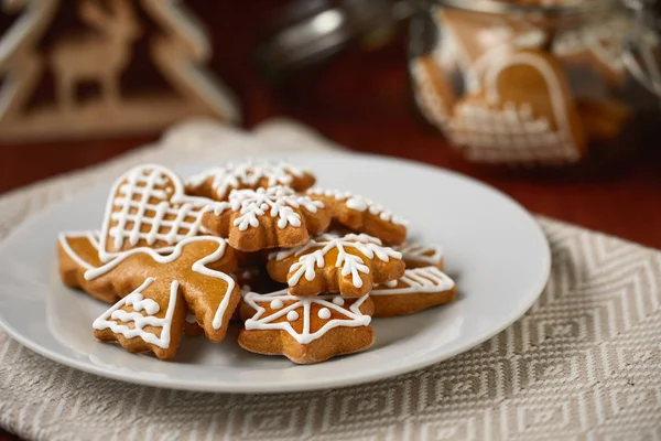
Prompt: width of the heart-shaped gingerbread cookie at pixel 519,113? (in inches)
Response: 2.8 inches, roughly.

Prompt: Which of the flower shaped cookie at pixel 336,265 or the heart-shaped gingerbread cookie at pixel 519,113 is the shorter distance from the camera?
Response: Pretty sure it's the flower shaped cookie.

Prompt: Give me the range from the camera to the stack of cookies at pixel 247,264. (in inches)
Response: Its depth is about 25.2 inches.

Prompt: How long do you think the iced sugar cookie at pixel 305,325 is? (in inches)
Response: 2.1 inches, roughly.

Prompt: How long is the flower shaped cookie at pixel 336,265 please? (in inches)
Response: I'd say 2.3 inches.

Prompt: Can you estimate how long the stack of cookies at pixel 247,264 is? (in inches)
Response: It's about 6.8 inches long.

